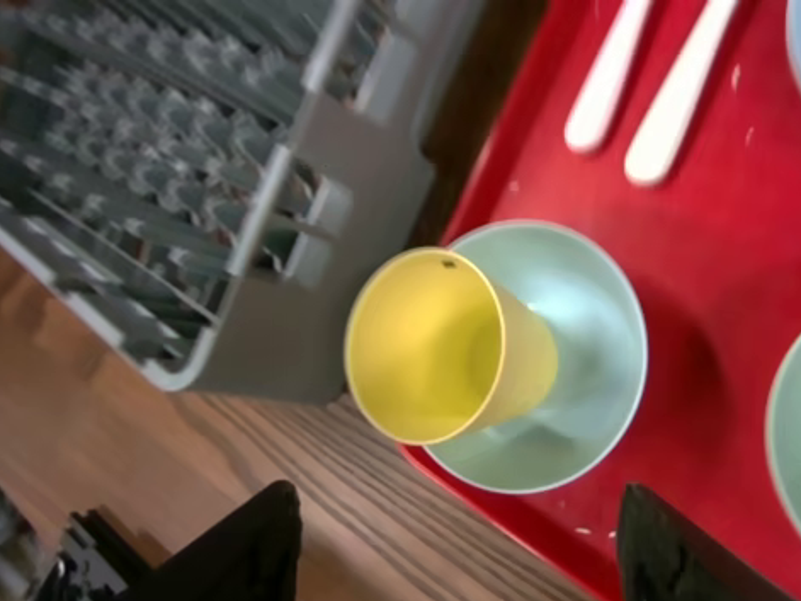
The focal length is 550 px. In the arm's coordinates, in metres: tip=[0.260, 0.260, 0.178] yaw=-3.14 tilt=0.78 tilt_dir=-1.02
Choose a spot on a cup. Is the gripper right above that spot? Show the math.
Cup: pixel (449, 343)
Where the gripper would land: (642, 456)
Gap right in the image ~ -0.086 m
Gap up in the image ~ 0.054 m
Image right, in the arm's axes = (cos(yaw), sin(yaw)) = (cos(-3.14), sin(-3.14)) = (-1.000, -0.002)
Image up, in the arm's axes = (-sin(yaw), cos(yaw)) = (0.002, -1.000)
Move = gap right * image right + gap up * image up = -0.086 * (-1.000, -0.002) + 0.054 * (0.002, -1.000) = (0.086, -0.054) m
New position = tip + move = (0.260, 0.260) + (0.086, -0.054) = (0.346, 0.206) m
Length of the move = sqrt(0.086**2 + (-0.054)**2) = 0.102 m
Lined up (within 0.02 m)? 0.102 >= 0.02, so no
